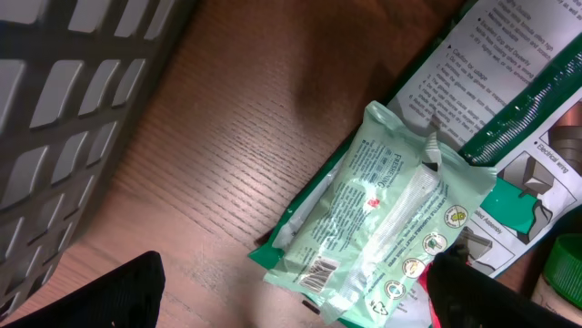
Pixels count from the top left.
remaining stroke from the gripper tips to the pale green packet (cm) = 7
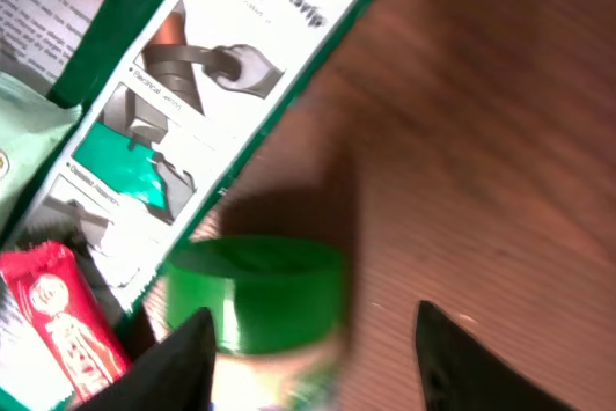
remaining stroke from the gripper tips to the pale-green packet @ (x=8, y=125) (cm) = 6
